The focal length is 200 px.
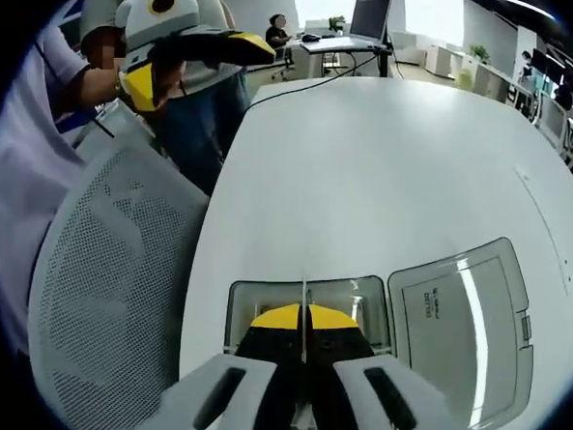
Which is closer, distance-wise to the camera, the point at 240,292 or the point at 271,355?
the point at 271,355

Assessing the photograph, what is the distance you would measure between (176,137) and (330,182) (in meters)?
0.46

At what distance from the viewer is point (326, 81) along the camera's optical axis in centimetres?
50.1

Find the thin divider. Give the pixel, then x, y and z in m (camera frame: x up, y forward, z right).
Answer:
(304, 313), at (-0.055, 0.105, 0.010)

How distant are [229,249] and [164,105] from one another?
445 millimetres

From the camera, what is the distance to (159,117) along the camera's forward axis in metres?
0.41

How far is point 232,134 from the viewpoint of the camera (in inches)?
24.99

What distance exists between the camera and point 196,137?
0.51 metres

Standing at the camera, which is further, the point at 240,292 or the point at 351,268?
the point at 351,268

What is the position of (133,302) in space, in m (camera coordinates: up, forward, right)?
(-0.098, 0.165, -0.174)

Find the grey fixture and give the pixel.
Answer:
[262, 299]

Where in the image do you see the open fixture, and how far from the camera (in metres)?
[370, 294], 0.128 metres

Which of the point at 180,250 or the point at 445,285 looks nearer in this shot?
the point at 445,285

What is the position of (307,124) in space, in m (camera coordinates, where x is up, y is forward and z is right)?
(0.171, 0.355, 0.039)

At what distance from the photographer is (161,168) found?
0.23 metres

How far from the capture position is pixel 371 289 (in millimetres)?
130

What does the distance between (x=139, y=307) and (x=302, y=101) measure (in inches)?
19.43

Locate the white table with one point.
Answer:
(378, 154)

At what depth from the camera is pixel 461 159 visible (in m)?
0.24

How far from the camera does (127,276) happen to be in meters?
0.17

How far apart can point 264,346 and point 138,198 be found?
0.23m
